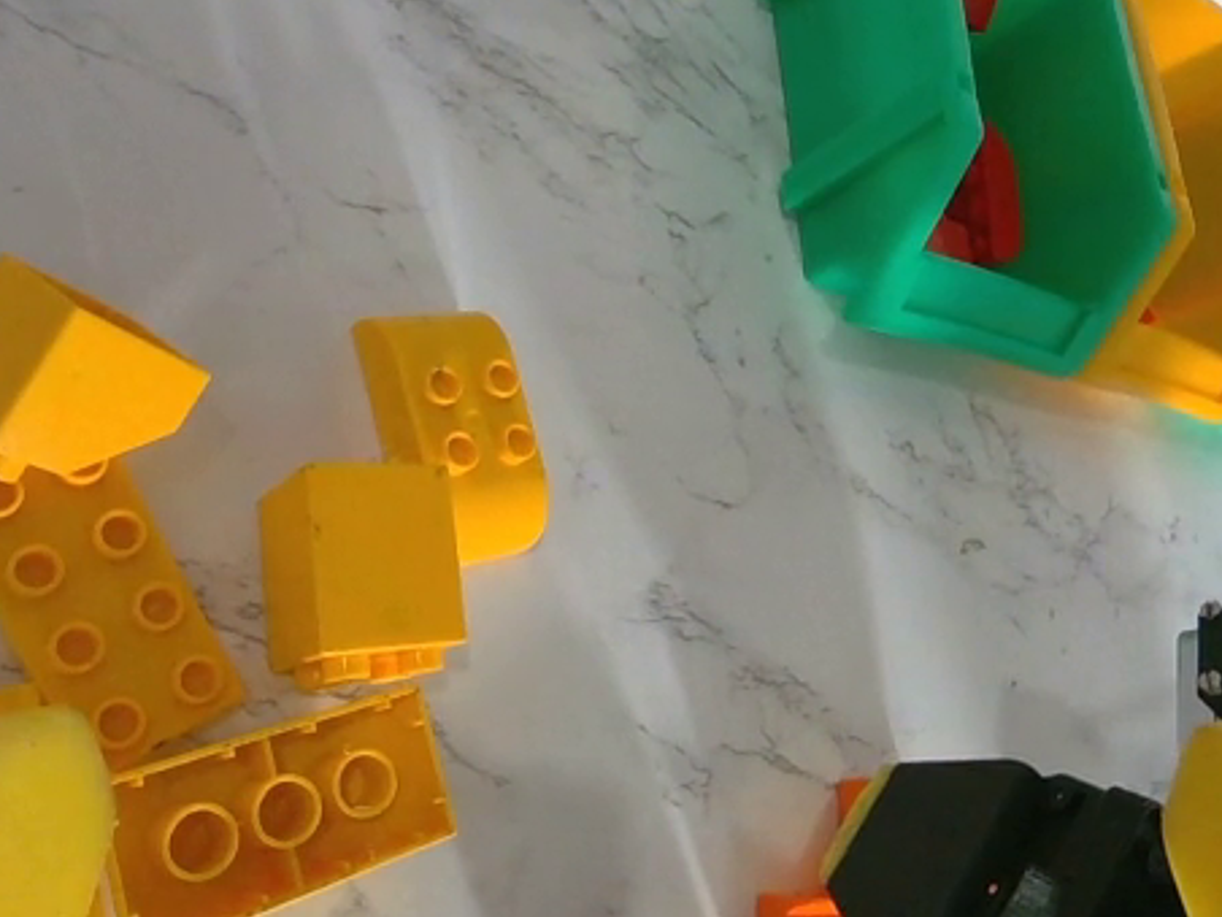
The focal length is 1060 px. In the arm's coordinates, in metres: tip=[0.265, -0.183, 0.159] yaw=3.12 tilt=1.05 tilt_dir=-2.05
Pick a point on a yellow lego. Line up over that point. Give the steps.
Yellow lego: at (442, 371)
Spot straight below the gripper: (205, 807)
Error right in the image ~ 0.037 m
Error up in the image ~ 0.097 m
Image right, in the arm's axes = (cos(yaw), sin(yaw)) = (cos(3.12), sin(3.12)) = (-1.000, 0.022)
Image up, in the arm's axes = (-sin(yaw), cos(yaw)) = (-0.022, -1.000)
Move = error right * image right + error up * image up = 0.037 * (-1.000, 0.022) + 0.097 * (-0.022, -1.000) = (-0.039, -0.096) m
Target = tip + move = (0.265, -0.183) + (-0.039, -0.096) = (0.226, -0.279) m
Length of the move = sqrt((-0.039)**2 + (-0.096)**2) = 0.104 m
Lined up already (within 0.02 m)? 0.104 >= 0.02, so no
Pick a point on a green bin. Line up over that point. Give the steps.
Green bin: at (896, 93)
Spot straight below the gripper: (205, 807)
Error right in the image ~ 0.169 m
Error up in the image ~ 0.222 m
Image right, in the arm's axes = (cos(yaw), sin(yaw)) = (cos(3.12), sin(3.12)) = (-1.000, 0.022)
Image up, in the arm's axes = (-sin(yaw), cos(yaw)) = (-0.022, -1.000)
Move = error right * image right + error up * image up = 0.169 * (-1.000, 0.022) + 0.222 * (-0.022, -1.000) = (-0.174, -0.218) m
Target = tip + move = (0.265, -0.183) + (-0.174, -0.218) = (0.091, -0.401) m
Length of the move = sqrt((-0.174)**2 + (-0.218)**2) = 0.279 m
Lined up already (within 0.02 m)? 0.279 >= 0.02, so no
